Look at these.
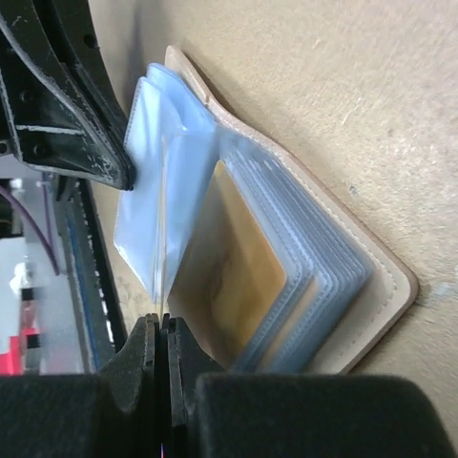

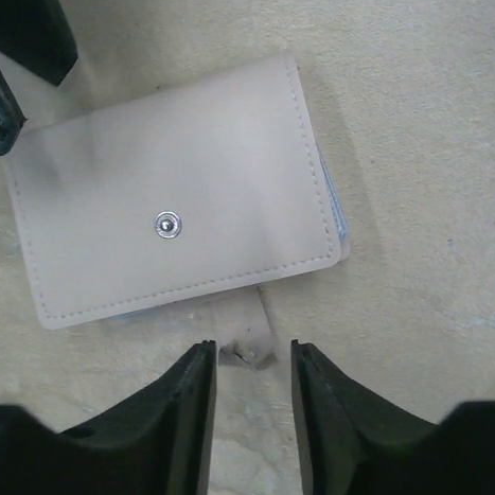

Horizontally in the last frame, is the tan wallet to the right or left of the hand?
Left
